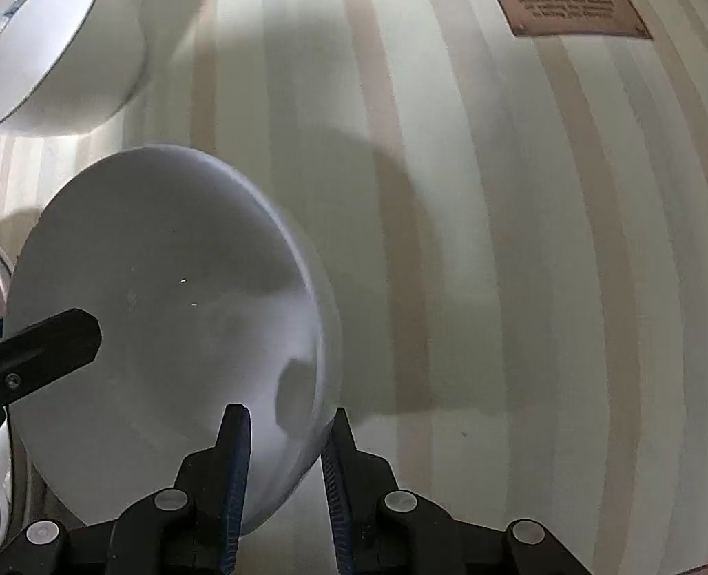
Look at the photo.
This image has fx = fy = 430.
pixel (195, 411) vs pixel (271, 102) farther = pixel (271, 102)
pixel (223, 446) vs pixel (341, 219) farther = pixel (341, 219)
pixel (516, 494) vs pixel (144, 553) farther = pixel (516, 494)
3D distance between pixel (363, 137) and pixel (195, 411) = 124 millimetres
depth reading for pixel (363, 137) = 162 millimetres
